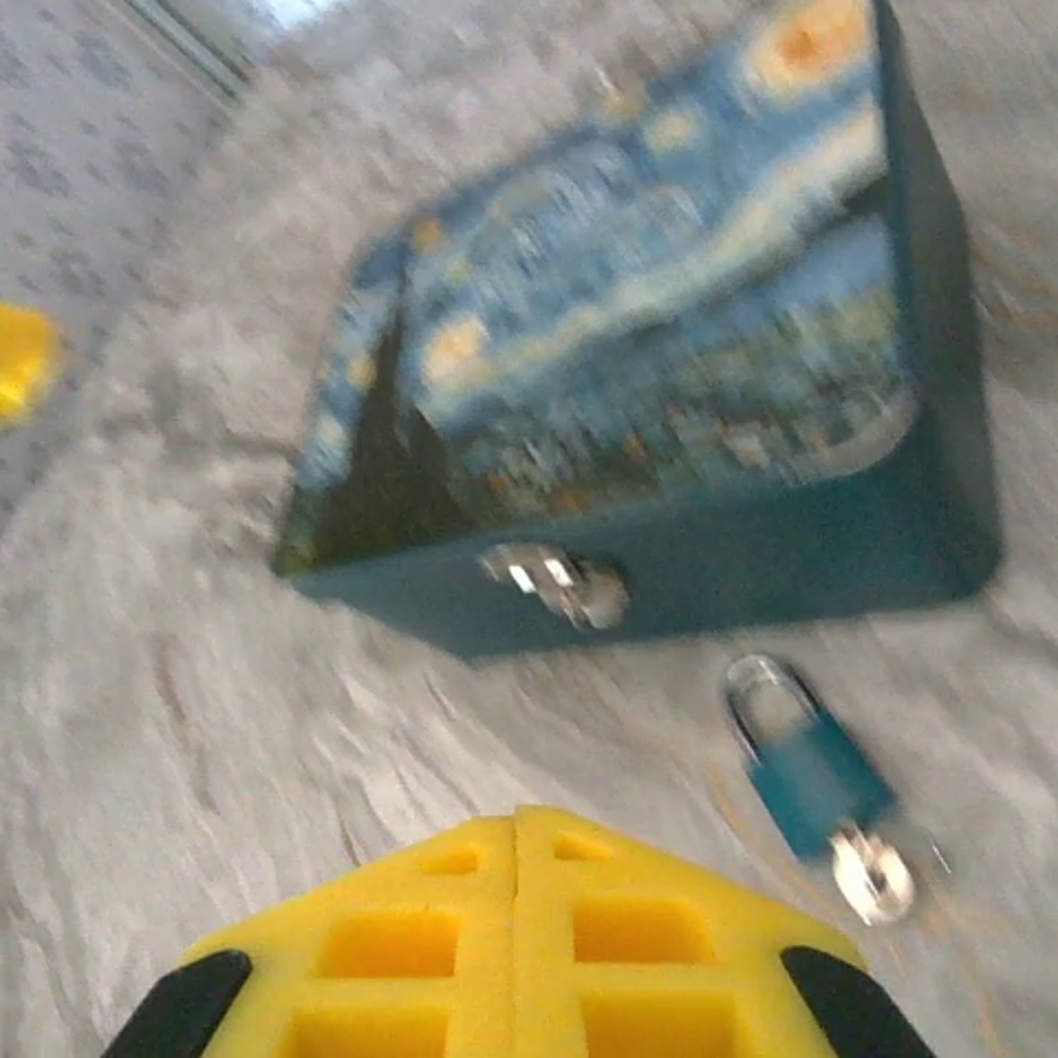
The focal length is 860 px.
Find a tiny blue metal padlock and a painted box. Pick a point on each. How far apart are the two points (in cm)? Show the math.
Tiny blue metal padlock: at (818, 787), depth ≈ 18.3 cm
Painted box: at (666, 358), depth ≈ 17.6 cm
Difference across the image ≈ 9.7 cm
Depth difference = 18.3 − 17.6 = 0.7 cm
Distance = √(difference across the image² + depth difference²) = √(9.7² + 0.7²) = 9.7 cm
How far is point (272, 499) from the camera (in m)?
0.41
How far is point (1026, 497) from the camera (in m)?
0.19
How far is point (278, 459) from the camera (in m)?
0.42
